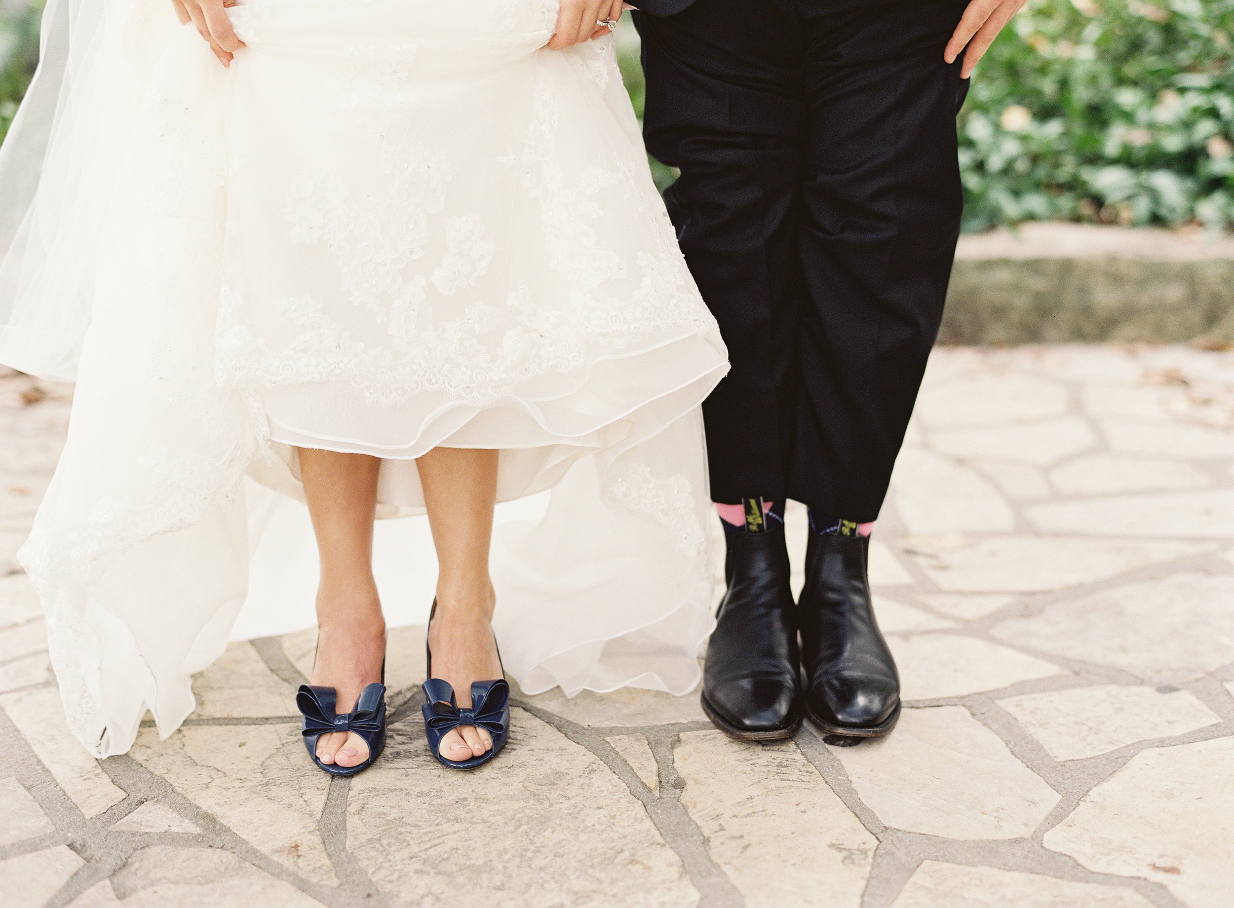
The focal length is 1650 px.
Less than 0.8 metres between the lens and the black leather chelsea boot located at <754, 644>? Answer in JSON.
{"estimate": false}
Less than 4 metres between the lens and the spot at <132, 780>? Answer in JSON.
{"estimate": true}
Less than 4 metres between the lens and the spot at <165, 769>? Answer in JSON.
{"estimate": true}
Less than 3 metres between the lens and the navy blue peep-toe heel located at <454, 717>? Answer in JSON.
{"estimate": true}
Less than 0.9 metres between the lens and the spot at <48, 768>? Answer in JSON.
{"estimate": false}
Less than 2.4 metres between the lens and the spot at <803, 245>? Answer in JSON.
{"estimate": true}
